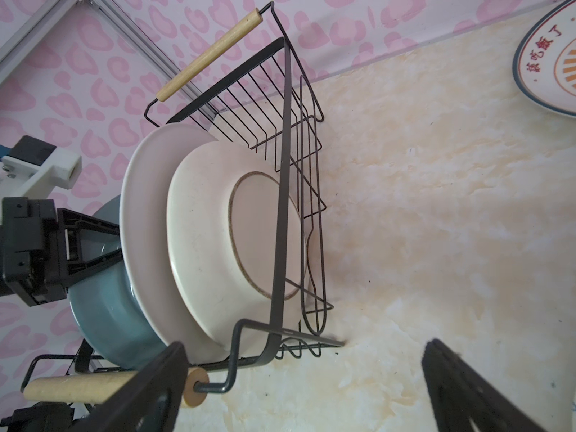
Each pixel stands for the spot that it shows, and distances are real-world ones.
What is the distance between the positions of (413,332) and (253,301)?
0.172 m

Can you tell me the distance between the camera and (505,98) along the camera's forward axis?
29.4 centimetres

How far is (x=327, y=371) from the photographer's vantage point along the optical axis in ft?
0.926

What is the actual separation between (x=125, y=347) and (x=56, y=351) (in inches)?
23.23

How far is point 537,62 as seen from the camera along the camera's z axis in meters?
0.279

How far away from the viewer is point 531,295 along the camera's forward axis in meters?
0.206

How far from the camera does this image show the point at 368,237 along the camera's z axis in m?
0.324

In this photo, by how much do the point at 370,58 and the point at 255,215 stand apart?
446mm

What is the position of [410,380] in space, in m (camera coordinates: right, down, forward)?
(0.123, 0.154, 0.232)

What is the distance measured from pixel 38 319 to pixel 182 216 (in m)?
0.682

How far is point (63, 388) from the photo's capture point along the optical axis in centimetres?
20.8

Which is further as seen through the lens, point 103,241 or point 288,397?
point 288,397

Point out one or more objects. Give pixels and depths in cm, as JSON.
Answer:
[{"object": "cream plate", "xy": [214, 243], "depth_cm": 20.0}]

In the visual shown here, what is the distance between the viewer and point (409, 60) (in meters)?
0.421

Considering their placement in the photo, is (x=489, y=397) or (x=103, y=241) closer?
(x=489, y=397)

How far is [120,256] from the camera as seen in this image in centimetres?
25.3

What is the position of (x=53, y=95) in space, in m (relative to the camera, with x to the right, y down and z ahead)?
(-0.541, -0.262, 0.599)

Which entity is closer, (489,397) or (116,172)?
(489,397)
